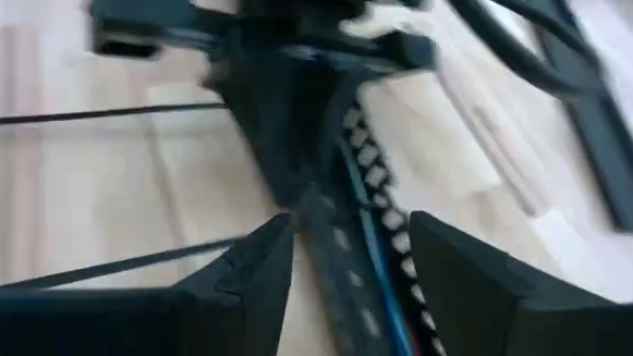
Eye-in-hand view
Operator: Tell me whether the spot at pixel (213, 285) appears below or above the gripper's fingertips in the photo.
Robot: In the photo, the spot at pixel (213, 285) is below the gripper's fingertips.
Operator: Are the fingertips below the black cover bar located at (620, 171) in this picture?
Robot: Yes.
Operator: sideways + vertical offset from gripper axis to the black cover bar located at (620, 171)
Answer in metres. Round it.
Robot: You'd move 0.24 m right and 0.05 m down.
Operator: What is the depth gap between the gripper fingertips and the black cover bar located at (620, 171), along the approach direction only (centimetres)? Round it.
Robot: Roughly 17 cm.
